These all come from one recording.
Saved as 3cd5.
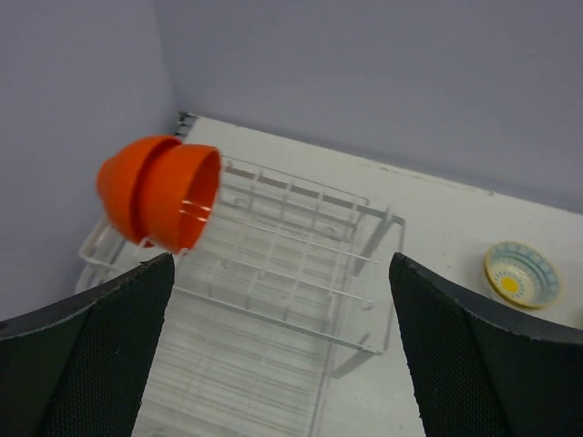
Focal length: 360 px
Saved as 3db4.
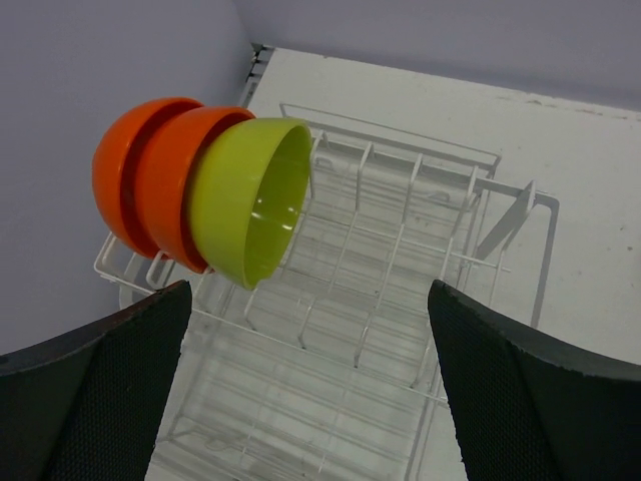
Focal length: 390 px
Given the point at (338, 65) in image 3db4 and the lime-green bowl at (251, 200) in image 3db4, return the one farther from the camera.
The point at (338, 65) in image 3db4
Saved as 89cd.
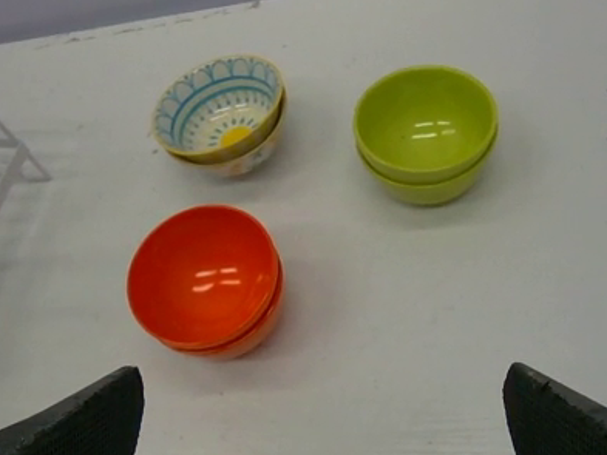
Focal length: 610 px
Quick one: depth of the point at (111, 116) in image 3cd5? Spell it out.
Fifty-seven centimetres
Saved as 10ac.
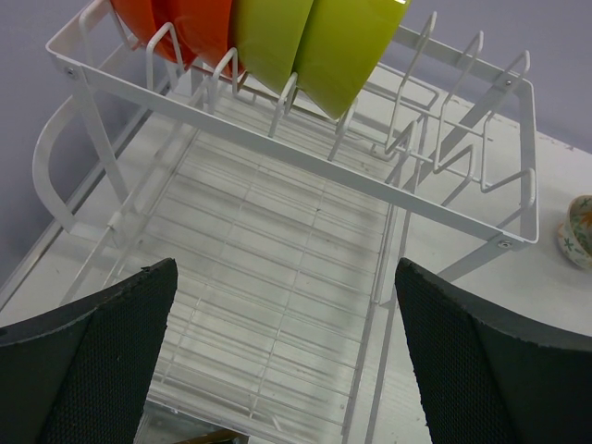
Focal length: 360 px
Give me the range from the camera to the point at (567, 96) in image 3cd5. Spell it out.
Fifty-six centimetres
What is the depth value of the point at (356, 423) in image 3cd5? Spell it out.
Fifty centimetres
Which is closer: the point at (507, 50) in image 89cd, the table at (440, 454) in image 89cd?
The table at (440, 454) in image 89cd
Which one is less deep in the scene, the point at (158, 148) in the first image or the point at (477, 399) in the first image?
The point at (477, 399) in the first image
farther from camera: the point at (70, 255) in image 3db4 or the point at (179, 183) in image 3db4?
The point at (70, 255) in image 3db4
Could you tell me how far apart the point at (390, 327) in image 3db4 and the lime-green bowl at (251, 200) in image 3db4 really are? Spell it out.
Thirty-four centimetres
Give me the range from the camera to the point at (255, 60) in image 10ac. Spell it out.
Twenty centimetres
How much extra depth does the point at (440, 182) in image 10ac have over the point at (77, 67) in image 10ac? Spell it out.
Thirty-four centimetres
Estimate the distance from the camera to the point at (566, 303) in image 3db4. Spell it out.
Forty-seven centimetres
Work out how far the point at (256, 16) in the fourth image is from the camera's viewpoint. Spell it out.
Seventeen centimetres
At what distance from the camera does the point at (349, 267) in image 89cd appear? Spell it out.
Fifty centimetres
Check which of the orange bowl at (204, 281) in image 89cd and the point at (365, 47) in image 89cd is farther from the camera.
The point at (365, 47) in image 89cd
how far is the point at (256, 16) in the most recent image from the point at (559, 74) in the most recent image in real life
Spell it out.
Sixty centimetres
